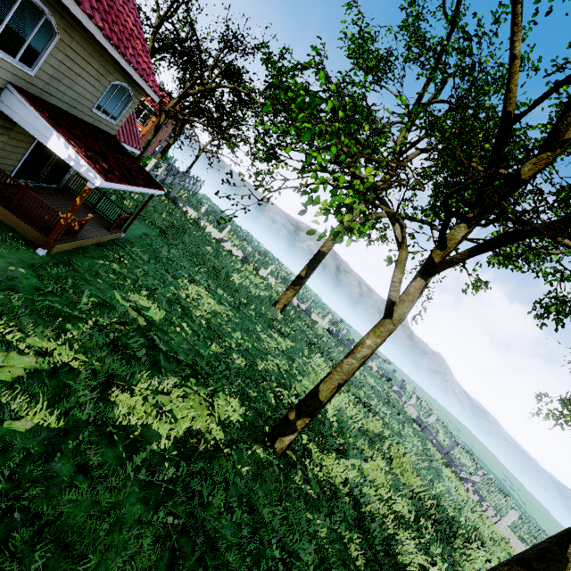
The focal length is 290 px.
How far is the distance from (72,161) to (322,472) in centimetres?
1323

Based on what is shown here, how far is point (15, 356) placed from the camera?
5914mm

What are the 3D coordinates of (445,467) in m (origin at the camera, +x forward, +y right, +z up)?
(25.50, 14.30, -16.22)

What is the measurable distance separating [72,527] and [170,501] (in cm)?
178

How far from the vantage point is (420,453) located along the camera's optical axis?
870 inches

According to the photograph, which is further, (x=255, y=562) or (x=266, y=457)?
(x=266, y=457)

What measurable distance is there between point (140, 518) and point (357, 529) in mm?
7643

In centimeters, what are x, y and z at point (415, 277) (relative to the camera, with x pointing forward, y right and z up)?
(993, 451, 29)

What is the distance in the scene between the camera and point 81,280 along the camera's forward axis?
30.8ft

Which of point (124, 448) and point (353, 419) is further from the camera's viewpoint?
point (353, 419)

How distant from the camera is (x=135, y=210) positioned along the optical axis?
19.4 metres

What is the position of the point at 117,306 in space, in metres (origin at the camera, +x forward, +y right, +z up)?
(9.65, -5.68, -0.71)

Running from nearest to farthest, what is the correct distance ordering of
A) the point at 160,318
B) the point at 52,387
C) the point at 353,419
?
the point at 52,387
the point at 160,318
the point at 353,419

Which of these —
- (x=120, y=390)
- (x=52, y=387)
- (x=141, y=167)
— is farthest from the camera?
(x=141, y=167)

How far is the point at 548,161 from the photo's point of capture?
27.3 ft

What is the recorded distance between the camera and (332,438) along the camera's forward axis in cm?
1285

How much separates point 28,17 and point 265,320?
1711 centimetres

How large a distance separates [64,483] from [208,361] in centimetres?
627

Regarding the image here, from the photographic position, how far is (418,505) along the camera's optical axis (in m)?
13.5

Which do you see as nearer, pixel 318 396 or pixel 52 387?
pixel 52 387

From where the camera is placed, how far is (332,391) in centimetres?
970

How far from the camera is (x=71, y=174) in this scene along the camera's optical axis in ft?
42.0

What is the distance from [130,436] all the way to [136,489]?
1.10 m
